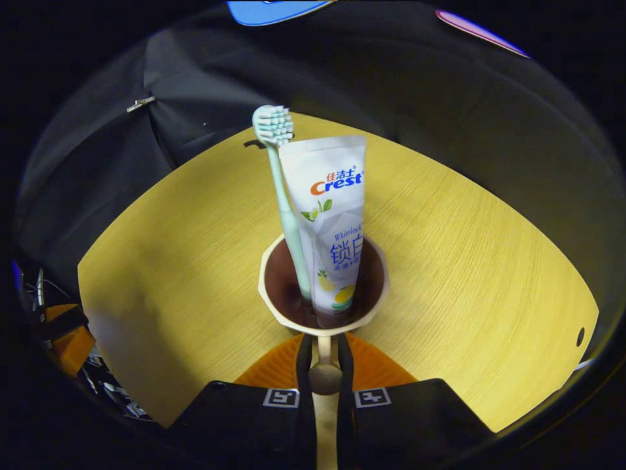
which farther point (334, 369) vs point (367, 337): Point (367, 337)
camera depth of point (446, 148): 291 millimetres
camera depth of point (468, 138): 232 millimetres
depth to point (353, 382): 73 millimetres
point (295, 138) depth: 421 millimetres
